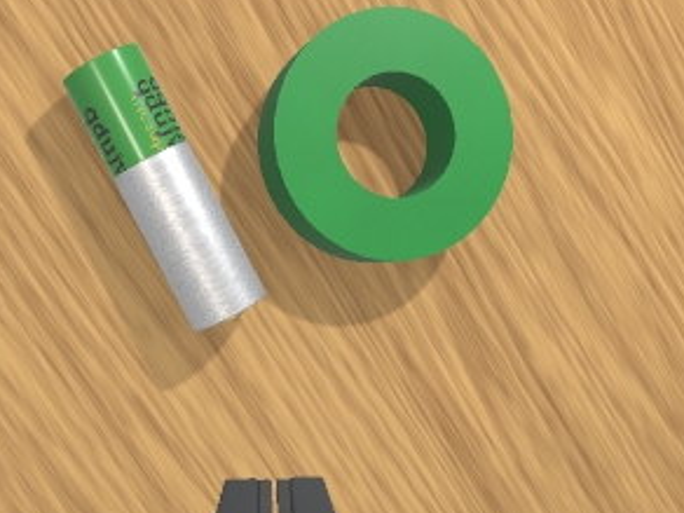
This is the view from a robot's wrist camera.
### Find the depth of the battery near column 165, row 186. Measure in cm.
The battery near column 165, row 186 is at a depth of 22.8 centimeters.

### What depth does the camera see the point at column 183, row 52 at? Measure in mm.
The z-distance from the camera to the point at column 183, row 52 is 251 millimeters.

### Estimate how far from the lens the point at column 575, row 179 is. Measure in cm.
Along the camera's viewing axis, the point at column 575, row 179 is 28.4 centimeters out.

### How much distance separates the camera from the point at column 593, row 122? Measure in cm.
The estimated depth of the point at column 593, row 122 from the camera is 28.7 centimeters.

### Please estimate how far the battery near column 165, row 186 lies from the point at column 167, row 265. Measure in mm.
The segment joining the battery near column 165, row 186 and the point at column 167, row 265 has a length of 20 millimeters.

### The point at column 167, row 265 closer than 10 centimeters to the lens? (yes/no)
No.

